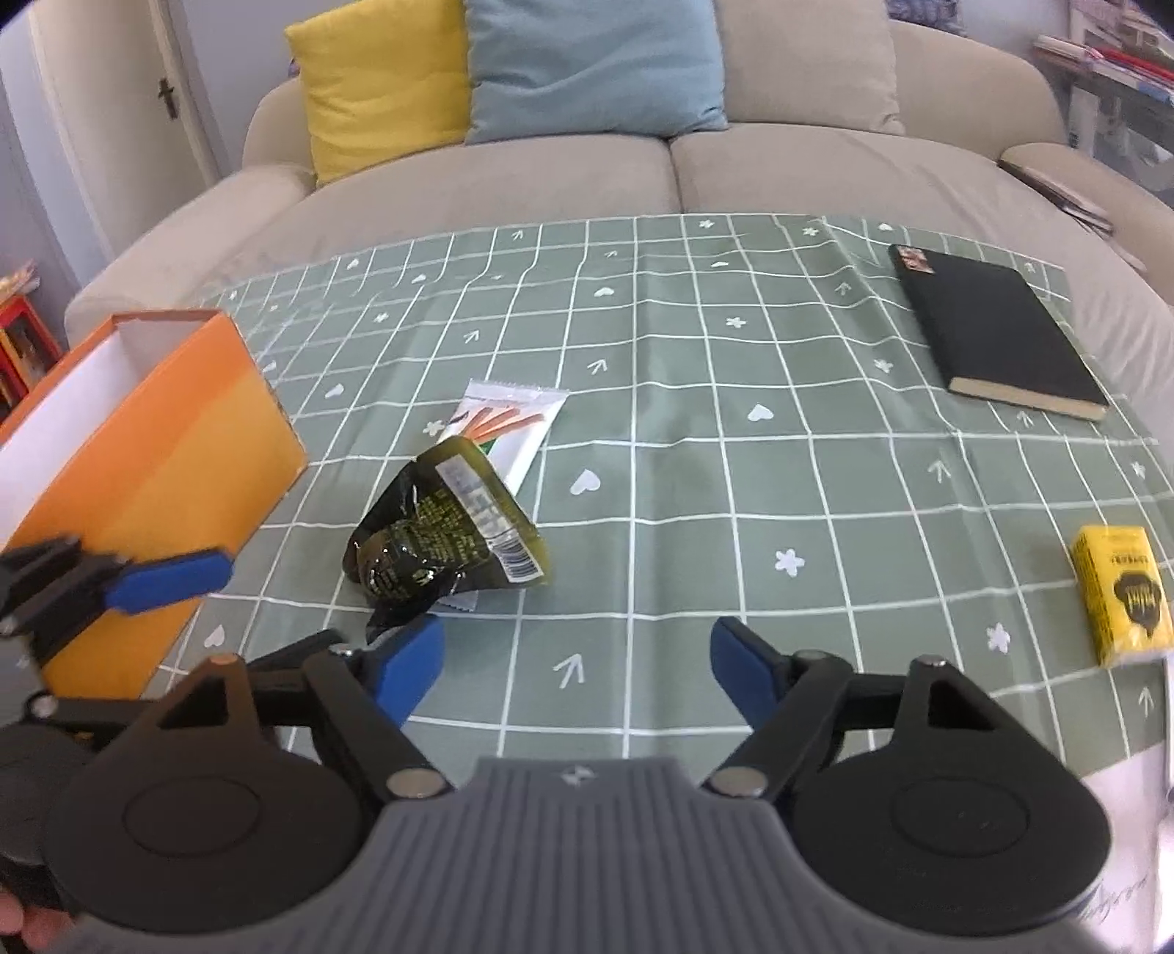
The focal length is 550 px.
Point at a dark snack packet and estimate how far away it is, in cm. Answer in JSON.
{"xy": [446, 528], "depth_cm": 22.2}
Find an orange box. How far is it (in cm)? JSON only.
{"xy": [156, 445], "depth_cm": 20.8}
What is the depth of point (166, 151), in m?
1.68
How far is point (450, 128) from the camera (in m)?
0.81
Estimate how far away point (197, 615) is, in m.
0.24
